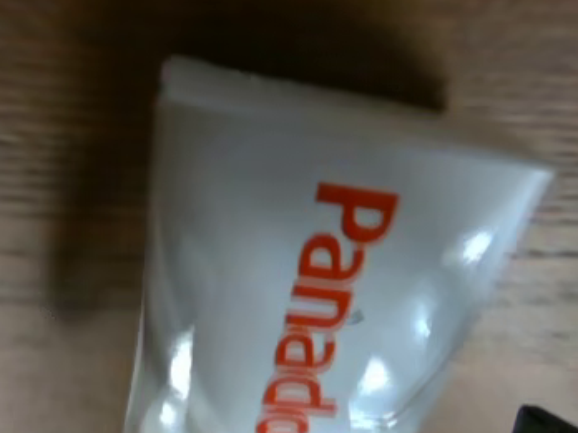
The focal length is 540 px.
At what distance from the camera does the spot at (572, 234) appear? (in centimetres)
about 11 centimeters
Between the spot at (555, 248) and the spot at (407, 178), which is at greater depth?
the spot at (555, 248)
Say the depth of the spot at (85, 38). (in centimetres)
about 8 centimeters
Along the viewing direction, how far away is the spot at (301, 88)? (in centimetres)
about 8 centimeters
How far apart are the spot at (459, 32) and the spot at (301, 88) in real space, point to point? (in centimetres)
about 3 centimeters
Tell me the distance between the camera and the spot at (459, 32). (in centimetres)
about 9 centimeters
